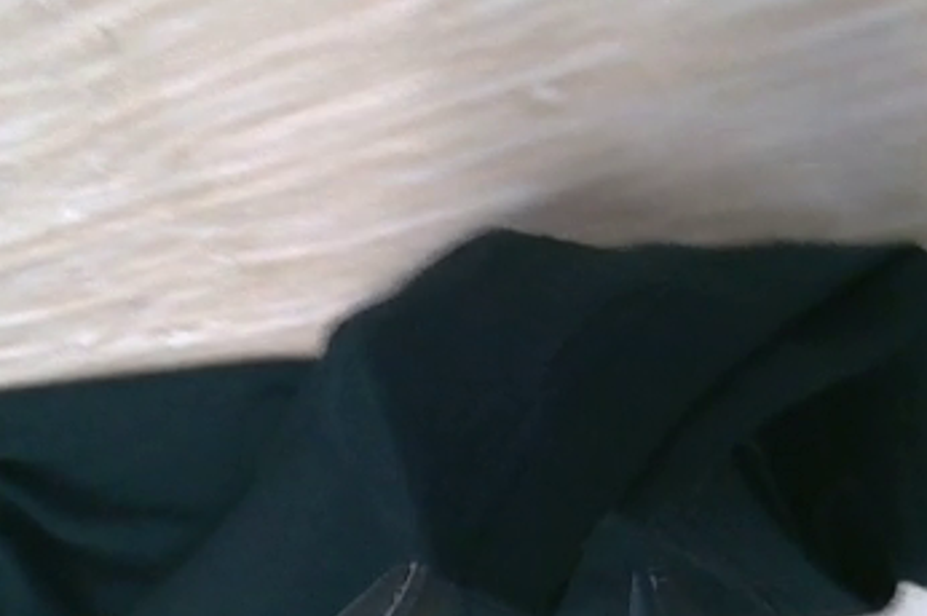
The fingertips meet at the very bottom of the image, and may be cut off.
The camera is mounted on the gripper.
How far back from the lens is the black cloth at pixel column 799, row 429?
204 mm

Exercise: find the lateral displacement from the fingertips to the black cloth.
52 mm to the right

